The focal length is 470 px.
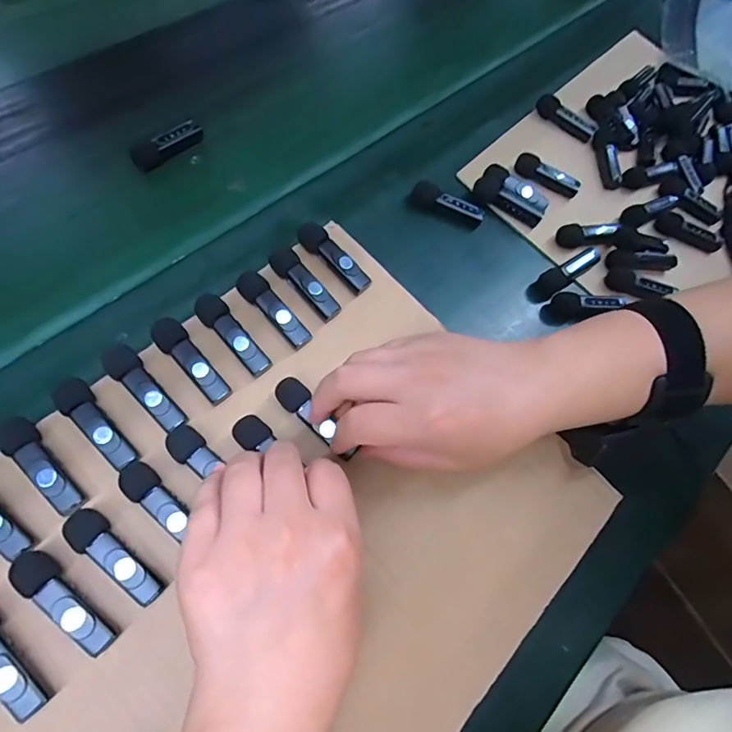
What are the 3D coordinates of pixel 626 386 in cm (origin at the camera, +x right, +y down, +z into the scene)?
(14.1, 1.1, 25.4)

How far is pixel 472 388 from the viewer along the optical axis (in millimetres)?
251

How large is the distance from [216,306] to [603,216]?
0.376m

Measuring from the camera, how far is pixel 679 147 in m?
0.483

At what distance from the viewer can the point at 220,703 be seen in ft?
0.605

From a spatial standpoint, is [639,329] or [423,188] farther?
[423,188]

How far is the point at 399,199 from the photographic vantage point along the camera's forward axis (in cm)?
41.2

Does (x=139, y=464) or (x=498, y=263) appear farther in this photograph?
(x=498, y=263)

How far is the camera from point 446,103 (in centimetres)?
48.4

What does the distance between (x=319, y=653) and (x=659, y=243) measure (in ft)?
1.421

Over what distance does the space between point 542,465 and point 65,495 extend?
300 millimetres

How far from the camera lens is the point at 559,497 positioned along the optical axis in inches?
12.88

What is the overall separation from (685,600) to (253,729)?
23.32 inches

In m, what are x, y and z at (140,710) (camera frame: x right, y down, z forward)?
(-0.121, 0.184, 0.252)

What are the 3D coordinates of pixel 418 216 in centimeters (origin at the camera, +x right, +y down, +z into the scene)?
(4.5, -13.1, 41.0)

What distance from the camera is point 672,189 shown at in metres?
0.464

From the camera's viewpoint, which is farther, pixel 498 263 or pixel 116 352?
pixel 498 263

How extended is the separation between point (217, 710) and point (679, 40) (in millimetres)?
787

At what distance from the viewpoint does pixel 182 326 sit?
0.309 meters

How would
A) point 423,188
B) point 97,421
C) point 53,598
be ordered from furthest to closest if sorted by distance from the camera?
point 423,188 → point 97,421 → point 53,598

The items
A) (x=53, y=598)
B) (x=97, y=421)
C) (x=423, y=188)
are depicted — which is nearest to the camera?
(x=53, y=598)

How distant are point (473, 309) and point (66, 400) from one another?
11.99 inches

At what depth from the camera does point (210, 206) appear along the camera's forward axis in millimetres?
400
